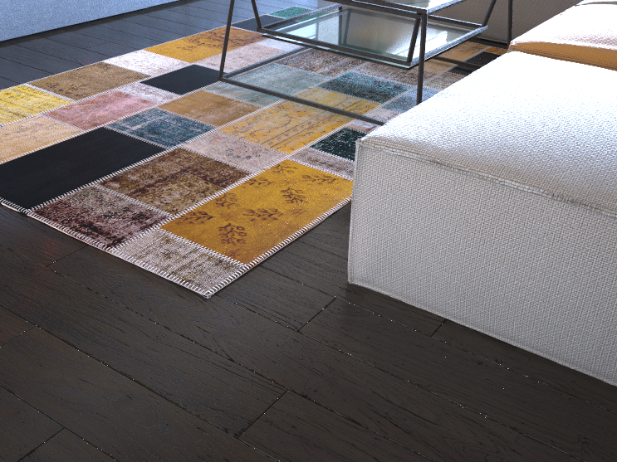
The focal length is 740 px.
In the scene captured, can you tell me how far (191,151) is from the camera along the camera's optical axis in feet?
7.28

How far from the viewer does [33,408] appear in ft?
4.17

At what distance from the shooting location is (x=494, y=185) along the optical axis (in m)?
1.37

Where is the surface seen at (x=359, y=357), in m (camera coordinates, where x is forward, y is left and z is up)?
(1.43, -0.10, -0.25)

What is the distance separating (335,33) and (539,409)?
1819 mm

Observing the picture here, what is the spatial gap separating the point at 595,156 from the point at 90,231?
1.15 metres

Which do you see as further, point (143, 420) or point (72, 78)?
point (72, 78)

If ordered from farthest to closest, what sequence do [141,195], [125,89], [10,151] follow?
1. [125,89]
2. [10,151]
3. [141,195]

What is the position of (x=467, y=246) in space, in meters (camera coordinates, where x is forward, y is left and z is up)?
(1.42, -0.31, -0.03)

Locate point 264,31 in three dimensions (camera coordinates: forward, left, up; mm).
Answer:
(2677, 160, 727)

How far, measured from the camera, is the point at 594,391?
1.37 m

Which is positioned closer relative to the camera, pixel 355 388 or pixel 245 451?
pixel 245 451

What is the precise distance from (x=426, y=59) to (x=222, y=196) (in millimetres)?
981

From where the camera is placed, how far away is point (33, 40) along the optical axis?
319 centimetres

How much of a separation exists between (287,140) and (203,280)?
0.83m

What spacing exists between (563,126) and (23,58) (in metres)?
2.28

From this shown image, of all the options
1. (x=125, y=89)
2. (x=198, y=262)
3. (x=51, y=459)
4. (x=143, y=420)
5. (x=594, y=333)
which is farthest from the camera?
(x=125, y=89)

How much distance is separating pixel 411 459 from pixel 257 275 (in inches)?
23.7

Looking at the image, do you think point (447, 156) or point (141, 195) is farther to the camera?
point (141, 195)

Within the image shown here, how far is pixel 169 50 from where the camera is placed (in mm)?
3127

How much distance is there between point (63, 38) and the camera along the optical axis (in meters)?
3.24

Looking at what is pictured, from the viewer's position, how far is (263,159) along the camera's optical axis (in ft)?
7.19

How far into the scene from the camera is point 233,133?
2.35 metres
